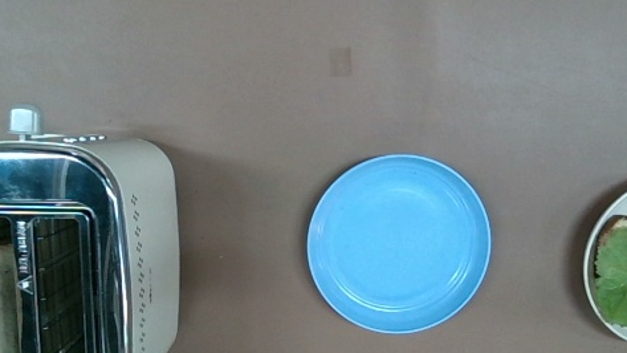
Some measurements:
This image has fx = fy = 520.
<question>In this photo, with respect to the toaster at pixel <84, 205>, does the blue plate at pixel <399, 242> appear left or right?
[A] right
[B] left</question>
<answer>A</answer>
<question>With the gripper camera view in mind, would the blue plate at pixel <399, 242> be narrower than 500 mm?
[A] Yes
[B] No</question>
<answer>A</answer>
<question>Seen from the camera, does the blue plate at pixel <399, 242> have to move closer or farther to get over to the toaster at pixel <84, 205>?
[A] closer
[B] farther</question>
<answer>A</answer>
